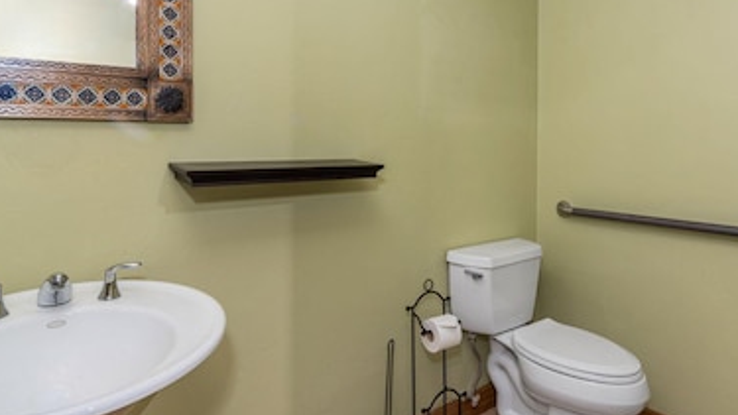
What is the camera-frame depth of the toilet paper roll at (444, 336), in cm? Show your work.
Edges: (420, 334), (463, 334)
Actual size across the view ≈ 15.9 cm
Apparent size = 463 - 420 = 43 px
Focal length ≈ 450 px
Depth = focal length × actual size / apparent size = 450 × 15.9 / 43 = 166.4 cm
